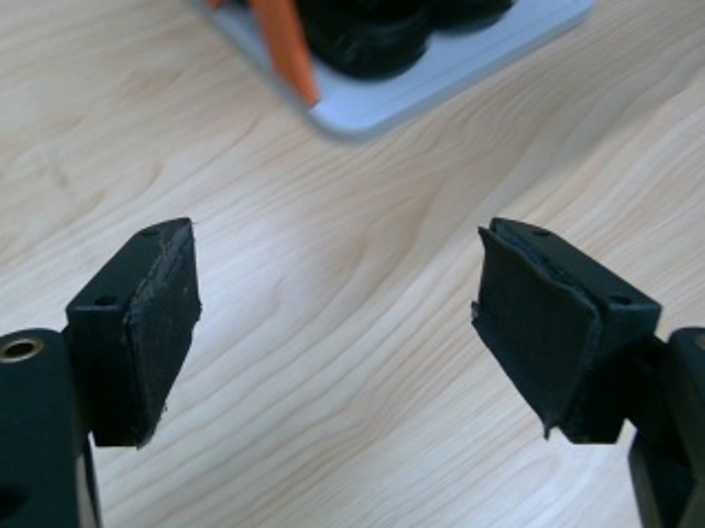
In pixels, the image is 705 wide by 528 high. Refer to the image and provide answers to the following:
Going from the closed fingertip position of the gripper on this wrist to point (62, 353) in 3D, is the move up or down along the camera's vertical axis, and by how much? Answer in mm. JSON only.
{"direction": "down", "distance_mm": 18}

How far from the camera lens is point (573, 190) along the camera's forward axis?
11.00 inches

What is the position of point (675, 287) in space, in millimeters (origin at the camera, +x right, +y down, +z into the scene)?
(162, 12, 255)

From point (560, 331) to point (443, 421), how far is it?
0.135 m

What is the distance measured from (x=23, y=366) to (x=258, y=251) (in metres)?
0.172

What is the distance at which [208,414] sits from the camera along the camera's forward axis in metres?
0.195

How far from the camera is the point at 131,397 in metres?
0.074

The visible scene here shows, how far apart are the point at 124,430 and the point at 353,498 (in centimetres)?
13.4

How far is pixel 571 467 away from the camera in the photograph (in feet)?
0.671

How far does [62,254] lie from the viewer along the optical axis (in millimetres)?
221

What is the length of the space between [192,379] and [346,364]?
0.068 metres

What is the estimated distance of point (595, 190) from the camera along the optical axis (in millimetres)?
281

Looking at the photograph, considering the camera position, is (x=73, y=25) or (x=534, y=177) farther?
(x=73, y=25)

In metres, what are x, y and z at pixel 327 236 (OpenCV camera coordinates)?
(-0.013, -0.014, 0.245)

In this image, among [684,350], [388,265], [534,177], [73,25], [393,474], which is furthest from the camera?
[73,25]

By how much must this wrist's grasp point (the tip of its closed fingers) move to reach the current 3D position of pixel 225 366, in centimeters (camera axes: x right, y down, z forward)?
(-5.0, 5.0, 9.8)

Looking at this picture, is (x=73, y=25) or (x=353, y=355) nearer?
(x=353, y=355)

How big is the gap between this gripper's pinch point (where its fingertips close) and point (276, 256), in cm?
13.2

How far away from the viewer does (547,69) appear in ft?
1.080

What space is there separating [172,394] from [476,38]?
286 millimetres

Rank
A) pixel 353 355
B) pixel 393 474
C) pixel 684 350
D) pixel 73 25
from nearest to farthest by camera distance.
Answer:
1. pixel 684 350
2. pixel 393 474
3. pixel 353 355
4. pixel 73 25

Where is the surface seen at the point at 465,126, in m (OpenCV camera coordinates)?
(0.067, -0.083, 0.294)

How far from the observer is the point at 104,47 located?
294mm

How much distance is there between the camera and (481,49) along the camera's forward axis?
31.6 centimetres

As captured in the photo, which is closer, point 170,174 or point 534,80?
point 170,174

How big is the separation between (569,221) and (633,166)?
2.50 inches

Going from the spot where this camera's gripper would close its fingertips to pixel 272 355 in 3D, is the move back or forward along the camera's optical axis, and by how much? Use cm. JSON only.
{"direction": "forward", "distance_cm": 10.3}
